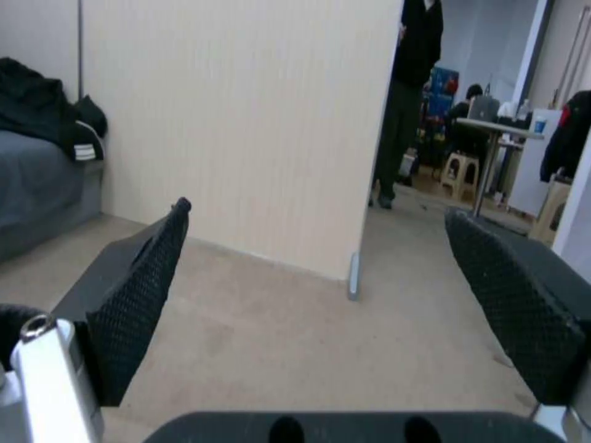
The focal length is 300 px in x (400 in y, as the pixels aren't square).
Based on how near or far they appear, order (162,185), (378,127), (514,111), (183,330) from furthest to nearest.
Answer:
(514,111) → (162,185) → (378,127) → (183,330)

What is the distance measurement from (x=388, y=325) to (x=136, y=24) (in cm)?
134.3

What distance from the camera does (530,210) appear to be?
3.416m

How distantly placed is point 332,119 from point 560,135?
2.870 metres

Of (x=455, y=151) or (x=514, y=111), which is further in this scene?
(x=455, y=151)

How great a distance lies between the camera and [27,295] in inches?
34.20

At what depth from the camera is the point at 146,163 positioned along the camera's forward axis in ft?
4.385

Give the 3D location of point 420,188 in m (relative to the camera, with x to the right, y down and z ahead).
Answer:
(1.577, -0.339, 3.863)

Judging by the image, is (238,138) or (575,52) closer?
(238,138)

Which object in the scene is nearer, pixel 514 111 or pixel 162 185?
pixel 162 185

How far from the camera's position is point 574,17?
4.092 m

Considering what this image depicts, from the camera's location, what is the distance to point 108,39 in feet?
4.091

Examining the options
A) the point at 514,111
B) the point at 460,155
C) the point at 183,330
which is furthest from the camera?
the point at 460,155

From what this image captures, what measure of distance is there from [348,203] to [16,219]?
1156mm

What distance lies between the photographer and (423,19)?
2.188 m

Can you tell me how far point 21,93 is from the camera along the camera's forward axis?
116.4cm

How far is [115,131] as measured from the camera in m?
1.320

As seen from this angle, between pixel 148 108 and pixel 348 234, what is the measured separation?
0.947 m

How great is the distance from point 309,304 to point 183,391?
529mm

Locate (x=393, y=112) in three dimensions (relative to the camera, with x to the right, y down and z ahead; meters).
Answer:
(0.770, -0.663, 2.401)

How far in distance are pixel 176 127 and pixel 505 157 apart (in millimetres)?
4783

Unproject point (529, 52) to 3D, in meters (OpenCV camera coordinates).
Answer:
(3.699, -2.054, 4.762)

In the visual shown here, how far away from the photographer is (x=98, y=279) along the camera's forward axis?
7.7 centimetres
